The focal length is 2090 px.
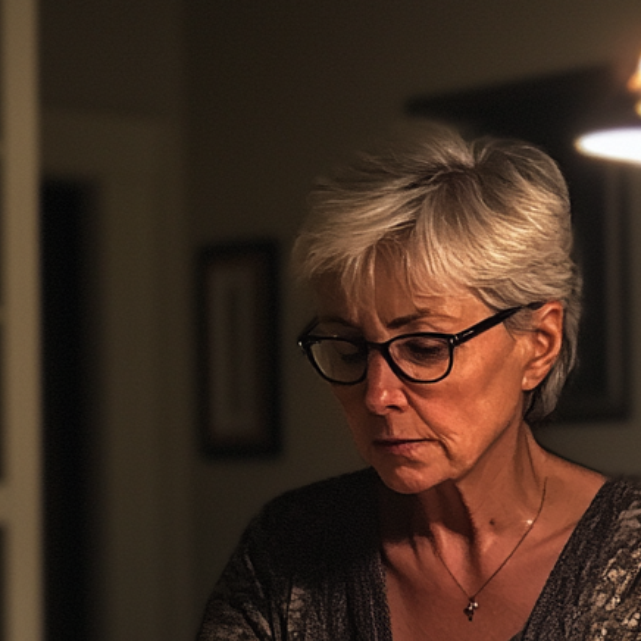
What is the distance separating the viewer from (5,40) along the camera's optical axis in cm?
368

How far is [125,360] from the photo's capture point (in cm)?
516

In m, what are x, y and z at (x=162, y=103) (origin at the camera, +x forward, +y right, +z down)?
(5.25, -0.39, -0.53)

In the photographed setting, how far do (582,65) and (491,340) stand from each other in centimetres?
251

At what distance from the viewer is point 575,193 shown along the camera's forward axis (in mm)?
4252

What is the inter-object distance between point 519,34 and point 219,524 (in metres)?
1.40

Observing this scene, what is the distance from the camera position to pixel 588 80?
4.28 meters

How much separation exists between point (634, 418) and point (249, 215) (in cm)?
126

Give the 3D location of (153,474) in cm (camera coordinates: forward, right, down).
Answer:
(516, -41, 38)

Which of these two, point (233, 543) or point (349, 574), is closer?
point (349, 574)

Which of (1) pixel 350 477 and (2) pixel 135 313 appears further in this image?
(2) pixel 135 313

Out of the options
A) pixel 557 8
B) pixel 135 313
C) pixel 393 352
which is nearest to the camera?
pixel 393 352

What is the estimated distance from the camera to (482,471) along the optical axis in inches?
76.7

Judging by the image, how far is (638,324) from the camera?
4194 mm

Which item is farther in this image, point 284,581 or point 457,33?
point 457,33

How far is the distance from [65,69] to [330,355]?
3.32 meters

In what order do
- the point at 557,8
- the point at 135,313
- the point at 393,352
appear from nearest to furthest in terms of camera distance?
1. the point at 393,352
2. the point at 557,8
3. the point at 135,313

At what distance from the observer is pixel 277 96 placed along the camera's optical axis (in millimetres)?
5023

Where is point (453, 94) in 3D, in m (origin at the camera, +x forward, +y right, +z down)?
(4.60, 0.29, -0.49)

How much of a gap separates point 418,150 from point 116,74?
3.35 metres

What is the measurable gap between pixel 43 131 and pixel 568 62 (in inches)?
54.1

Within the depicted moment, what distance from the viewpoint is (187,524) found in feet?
16.8

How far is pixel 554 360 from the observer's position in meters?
2.00
